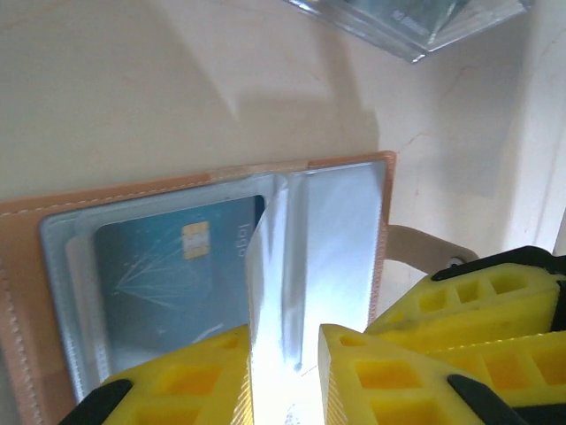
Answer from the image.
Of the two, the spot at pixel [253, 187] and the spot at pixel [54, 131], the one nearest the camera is the spot at pixel [54, 131].
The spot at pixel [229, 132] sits 114 mm from the camera.
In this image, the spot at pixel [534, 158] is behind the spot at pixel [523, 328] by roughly 237 mm.
